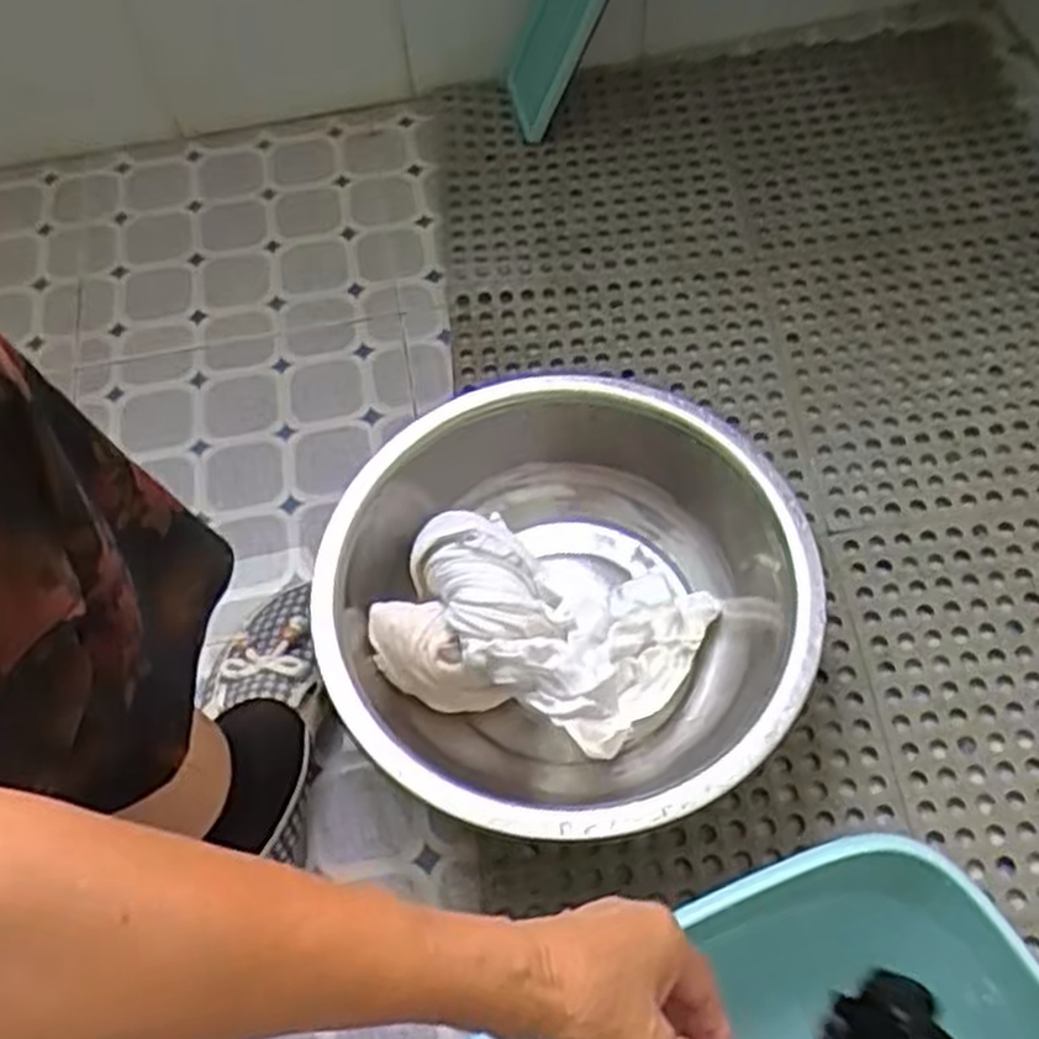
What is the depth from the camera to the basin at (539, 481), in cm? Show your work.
Edge pixels: (309, 605), (826, 605)
Actual span across the view ≈ 35.8 cm
Apparent span = 826 − 309 = 517 px
Focal length ≈ 980 px
Depth = focal length × actual span ÷ apparent span = 980 × 35.8 ÷ 517 = 67.9 cm
